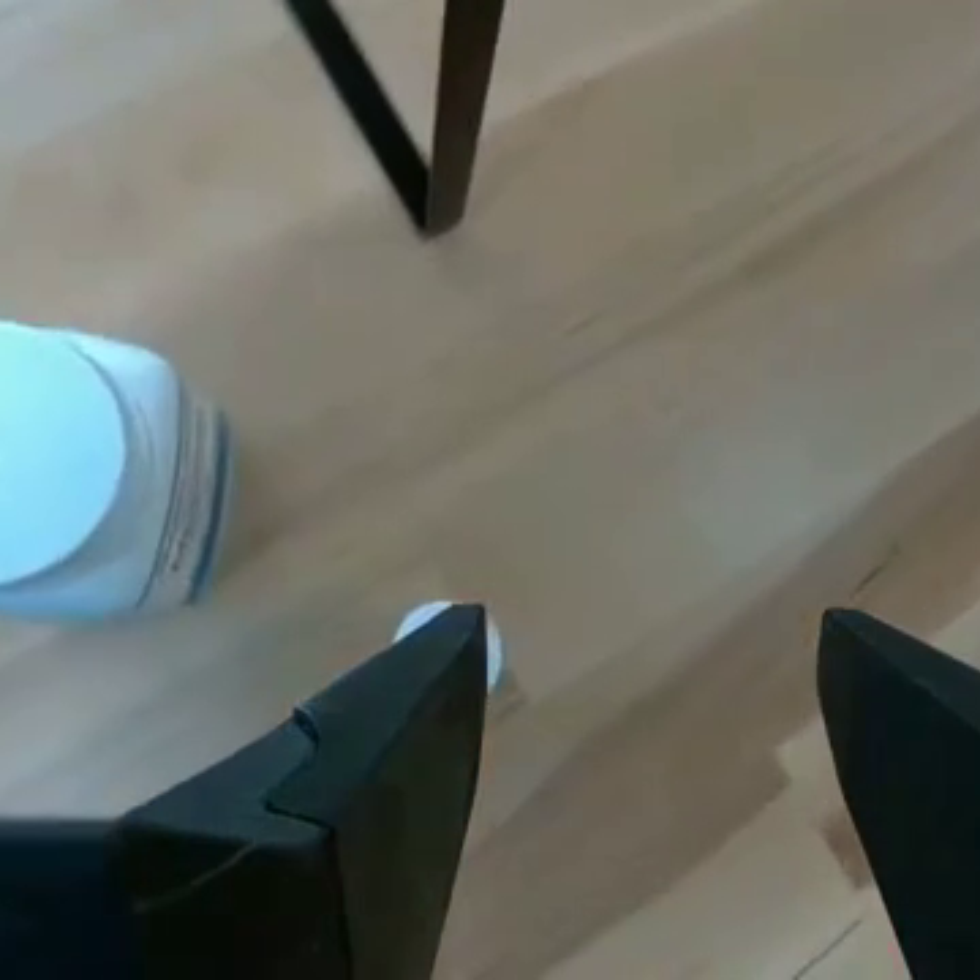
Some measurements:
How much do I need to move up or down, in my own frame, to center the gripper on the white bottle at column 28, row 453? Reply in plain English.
2cm up in the wrist view.
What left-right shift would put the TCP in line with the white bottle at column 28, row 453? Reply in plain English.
Close to 9cm to the left.
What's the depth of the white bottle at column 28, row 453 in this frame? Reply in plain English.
About 13cm from the camera.
